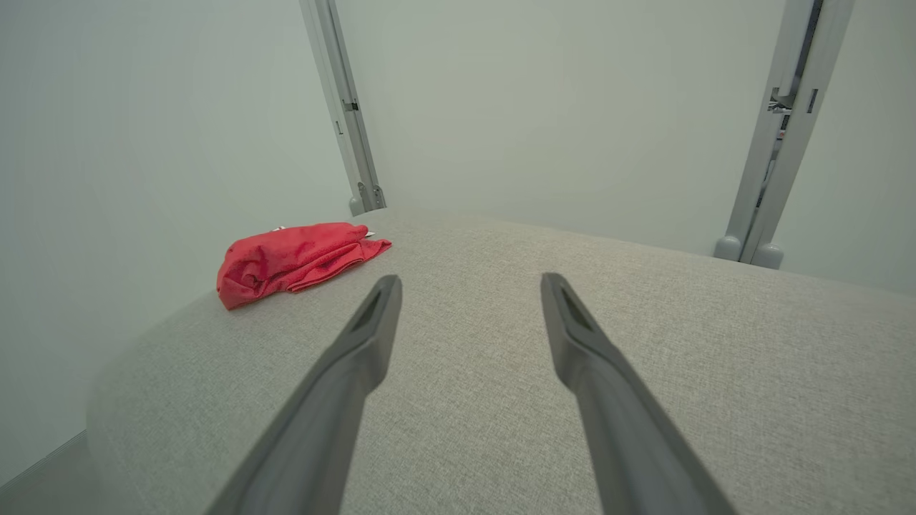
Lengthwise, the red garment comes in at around 7.1 in.
